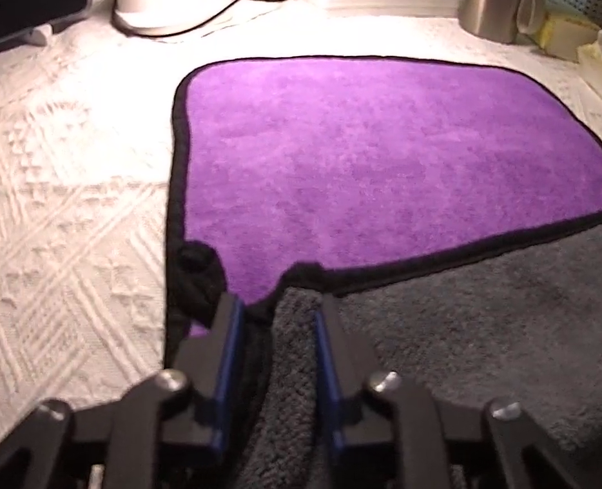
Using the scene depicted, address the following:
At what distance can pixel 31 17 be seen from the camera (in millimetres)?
263

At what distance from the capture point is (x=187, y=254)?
0.473ft

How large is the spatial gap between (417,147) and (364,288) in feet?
0.333

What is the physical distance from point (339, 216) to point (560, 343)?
107 millimetres

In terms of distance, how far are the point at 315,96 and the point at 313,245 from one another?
0.114 metres

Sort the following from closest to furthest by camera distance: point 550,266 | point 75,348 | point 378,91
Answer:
point 75,348 → point 550,266 → point 378,91

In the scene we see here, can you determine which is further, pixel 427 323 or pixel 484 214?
pixel 484 214

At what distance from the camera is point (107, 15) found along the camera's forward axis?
1.021 feet

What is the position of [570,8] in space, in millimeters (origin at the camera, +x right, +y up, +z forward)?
(344, 278, 338)

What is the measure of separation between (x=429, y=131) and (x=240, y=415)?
186mm

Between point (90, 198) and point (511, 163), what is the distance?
22.8 cm

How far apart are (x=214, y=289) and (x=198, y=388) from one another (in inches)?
2.40

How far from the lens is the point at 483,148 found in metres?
0.211

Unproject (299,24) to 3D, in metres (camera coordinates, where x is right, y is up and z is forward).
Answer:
(0.001, 0.194, 0.311)

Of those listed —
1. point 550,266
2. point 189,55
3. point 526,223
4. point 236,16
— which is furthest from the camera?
point 236,16

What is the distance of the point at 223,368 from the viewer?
8.4 cm

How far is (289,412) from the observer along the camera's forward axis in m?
0.102

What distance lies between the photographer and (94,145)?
0.626 ft

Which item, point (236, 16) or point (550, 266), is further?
point (236, 16)

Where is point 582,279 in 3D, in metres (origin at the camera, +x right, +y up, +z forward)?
(0.129, -0.019, 0.147)

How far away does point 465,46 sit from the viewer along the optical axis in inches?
12.86

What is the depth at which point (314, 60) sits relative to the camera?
264 millimetres

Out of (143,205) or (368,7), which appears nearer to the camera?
(143,205)
